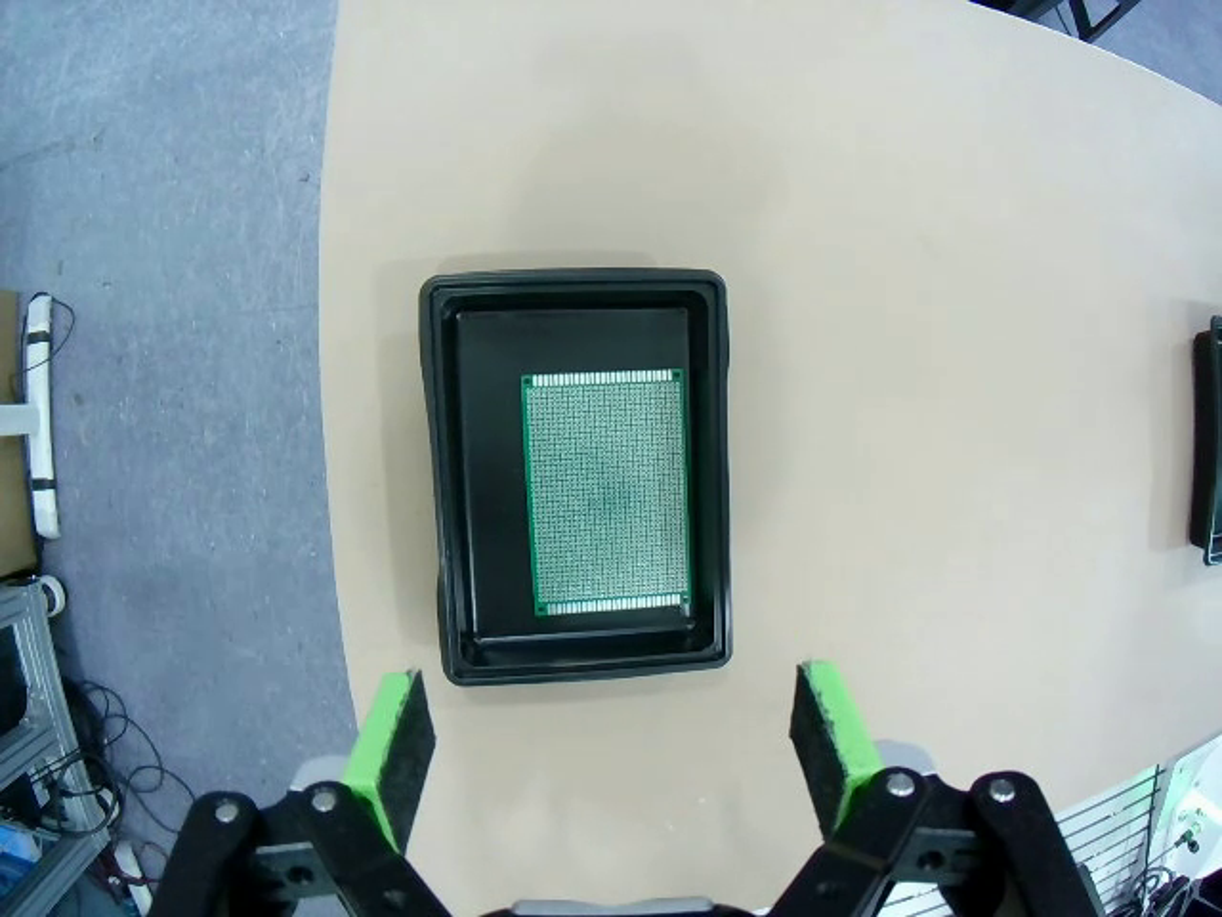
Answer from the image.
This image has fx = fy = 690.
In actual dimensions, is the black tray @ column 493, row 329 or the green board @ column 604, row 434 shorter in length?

green board

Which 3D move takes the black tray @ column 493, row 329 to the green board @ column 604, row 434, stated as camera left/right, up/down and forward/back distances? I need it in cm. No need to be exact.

5 to the right, 5 down and 1 forward

